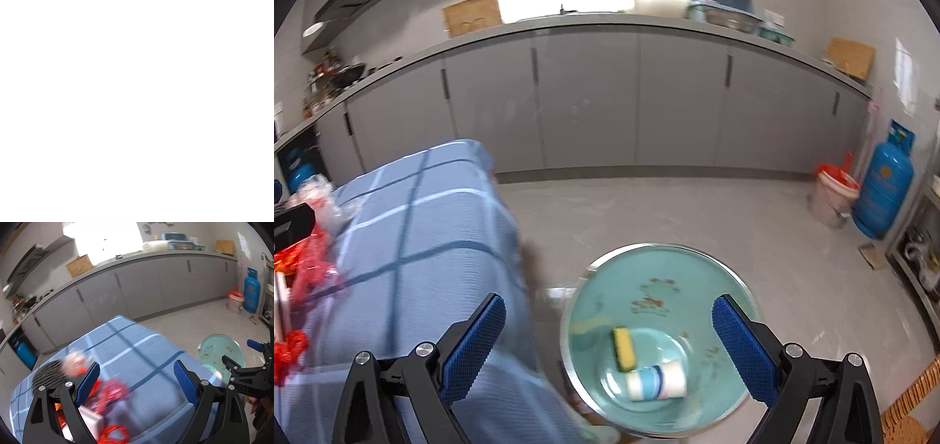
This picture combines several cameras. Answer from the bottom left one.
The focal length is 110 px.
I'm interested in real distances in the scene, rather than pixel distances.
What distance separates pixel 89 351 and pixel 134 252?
155.3 cm

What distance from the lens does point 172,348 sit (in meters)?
0.26

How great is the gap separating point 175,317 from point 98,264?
1.31 meters

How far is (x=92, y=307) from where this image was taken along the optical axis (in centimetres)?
107.7

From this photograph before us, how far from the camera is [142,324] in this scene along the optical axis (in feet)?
4.15

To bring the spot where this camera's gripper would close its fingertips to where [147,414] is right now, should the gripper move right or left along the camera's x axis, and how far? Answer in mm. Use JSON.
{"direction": "right", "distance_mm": 20}

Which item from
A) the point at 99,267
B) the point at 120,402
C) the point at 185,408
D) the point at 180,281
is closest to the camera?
the point at 185,408

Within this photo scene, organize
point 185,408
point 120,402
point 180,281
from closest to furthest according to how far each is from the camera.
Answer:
point 185,408
point 120,402
point 180,281

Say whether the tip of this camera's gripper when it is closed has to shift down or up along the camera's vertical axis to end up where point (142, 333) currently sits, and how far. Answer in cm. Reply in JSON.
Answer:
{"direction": "up", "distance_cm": 3.8}

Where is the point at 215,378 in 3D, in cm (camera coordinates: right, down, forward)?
(16.2, 9.0, 15.6)

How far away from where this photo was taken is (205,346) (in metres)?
0.37

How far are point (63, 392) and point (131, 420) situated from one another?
0.15m

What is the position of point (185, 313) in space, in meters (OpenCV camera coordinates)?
(0.625, -0.254, 1.198)

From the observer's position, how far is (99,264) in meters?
1.25

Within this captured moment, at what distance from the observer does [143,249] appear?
36.83 inches

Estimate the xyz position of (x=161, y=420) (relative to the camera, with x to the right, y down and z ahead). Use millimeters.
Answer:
(45, 150, 134)

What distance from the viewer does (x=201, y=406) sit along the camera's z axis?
0.04 meters

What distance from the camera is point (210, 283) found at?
1068mm

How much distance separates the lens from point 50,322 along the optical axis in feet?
3.44

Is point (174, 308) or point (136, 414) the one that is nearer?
point (136, 414)

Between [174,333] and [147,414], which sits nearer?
[147,414]

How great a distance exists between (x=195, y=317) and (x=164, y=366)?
3.684ft

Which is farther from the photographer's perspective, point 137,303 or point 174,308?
point 174,308

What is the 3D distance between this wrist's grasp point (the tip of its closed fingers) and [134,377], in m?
0.11

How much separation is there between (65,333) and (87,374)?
1423 millimetres

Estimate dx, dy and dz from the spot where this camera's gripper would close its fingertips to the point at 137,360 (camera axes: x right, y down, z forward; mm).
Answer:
(5, 30, 128)

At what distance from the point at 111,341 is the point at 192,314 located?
1157 mm
